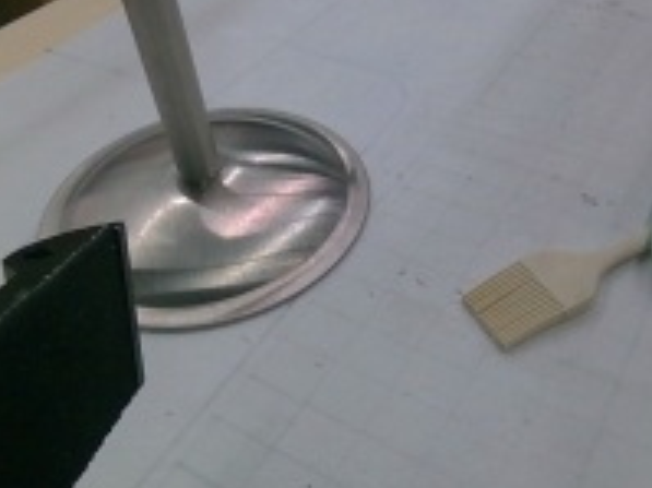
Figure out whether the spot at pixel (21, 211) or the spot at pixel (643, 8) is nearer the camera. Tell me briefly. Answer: The spot at pixel (21, 211).
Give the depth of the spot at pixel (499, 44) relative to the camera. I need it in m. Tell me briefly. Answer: About 0.417 meters from the camera.
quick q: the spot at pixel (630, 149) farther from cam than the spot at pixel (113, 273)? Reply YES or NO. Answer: YES
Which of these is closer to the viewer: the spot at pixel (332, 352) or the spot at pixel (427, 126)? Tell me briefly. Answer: Going with the spot at pixel (332, 352).
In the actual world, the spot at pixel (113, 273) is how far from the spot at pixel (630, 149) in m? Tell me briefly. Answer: roughly 0.306 meters
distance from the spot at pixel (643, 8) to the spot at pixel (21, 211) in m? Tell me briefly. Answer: Straight line: 0.383 meters.
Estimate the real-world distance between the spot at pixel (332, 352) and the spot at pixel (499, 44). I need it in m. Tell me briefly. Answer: Straight line: 0.241 meters.
